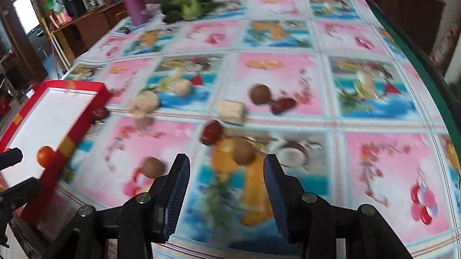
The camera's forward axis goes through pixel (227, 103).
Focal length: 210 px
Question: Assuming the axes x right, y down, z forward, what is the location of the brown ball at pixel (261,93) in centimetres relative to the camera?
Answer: (4.0, -1.4, 23.0)

